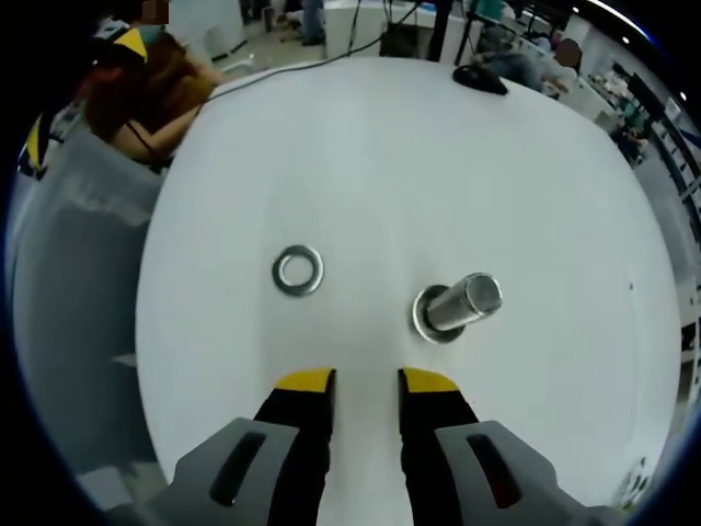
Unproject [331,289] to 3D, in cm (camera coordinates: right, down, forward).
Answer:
(-1.7, 1.4, 14.4)

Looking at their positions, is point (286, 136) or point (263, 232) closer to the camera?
point (263, 232)

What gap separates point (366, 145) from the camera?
19.0cm

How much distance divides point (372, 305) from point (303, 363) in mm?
55

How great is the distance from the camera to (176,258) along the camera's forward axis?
0.151m

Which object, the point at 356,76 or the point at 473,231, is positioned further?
the point at 356,76

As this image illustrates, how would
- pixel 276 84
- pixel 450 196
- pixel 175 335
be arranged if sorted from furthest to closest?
1. pixel 276 84
2. pixel 450 196
3. pixel 175 335

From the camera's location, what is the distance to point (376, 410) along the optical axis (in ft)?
0.390

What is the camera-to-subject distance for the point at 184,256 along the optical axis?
0.497ft

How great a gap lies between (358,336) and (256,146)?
199 millimetres

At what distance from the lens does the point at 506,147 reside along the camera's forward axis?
0.665 feet

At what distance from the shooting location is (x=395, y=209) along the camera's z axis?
165mm

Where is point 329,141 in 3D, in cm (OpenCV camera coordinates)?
(-2.7, -11.6, 19.2)

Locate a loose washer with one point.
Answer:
[298, 271]

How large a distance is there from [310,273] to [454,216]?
4.48 inches

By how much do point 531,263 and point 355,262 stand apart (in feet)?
0.472

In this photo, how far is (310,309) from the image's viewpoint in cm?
14.0

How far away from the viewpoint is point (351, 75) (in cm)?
25.1
